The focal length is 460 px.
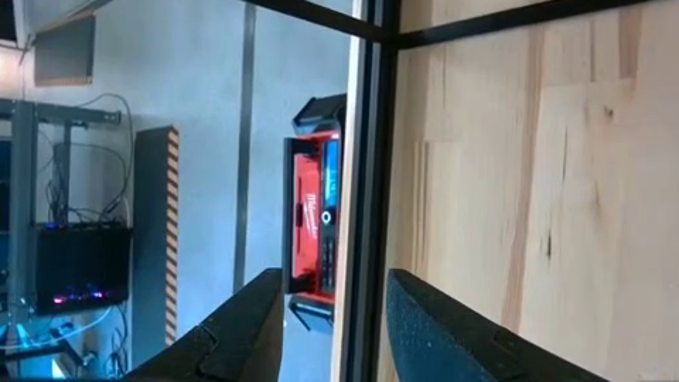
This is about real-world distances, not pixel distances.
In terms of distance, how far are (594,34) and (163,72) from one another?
249.4 cm

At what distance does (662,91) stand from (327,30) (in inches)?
58.02

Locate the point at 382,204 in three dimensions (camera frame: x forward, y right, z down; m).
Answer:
(0.333, 0.030, 0.010)

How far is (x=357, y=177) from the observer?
331mm

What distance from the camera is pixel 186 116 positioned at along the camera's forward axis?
7.399 feet

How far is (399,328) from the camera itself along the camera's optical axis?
0.307 ft

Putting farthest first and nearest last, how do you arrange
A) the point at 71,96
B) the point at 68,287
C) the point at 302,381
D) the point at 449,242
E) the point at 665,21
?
the point at 71,96, the point at 68,287, the point at 302,381, the point at 449,242, the point at 665,21

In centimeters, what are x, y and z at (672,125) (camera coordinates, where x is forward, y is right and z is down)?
(22.7, 15.4, -3.0)

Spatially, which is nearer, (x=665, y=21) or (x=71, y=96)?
(x=665, y=21)

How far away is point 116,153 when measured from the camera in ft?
9.22

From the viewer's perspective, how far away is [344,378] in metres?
0.34

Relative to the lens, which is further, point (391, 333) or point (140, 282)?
point (140, 282)

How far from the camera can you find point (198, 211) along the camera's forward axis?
2.16m

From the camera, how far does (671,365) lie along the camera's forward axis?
22.4 cm

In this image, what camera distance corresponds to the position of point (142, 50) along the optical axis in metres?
2.60

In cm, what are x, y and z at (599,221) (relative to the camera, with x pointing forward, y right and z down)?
(24.5, 13.2, 1.6)

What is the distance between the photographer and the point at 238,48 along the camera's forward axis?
1961mm

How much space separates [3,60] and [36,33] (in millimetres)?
425

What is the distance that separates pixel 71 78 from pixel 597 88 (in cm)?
399.2

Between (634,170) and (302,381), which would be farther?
(302,381)

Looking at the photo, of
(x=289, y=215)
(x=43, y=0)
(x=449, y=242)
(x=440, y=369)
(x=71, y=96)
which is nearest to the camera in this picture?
(x=440, y=369)

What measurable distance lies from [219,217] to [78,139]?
163.8 centimetres

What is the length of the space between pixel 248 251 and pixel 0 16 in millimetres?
4165
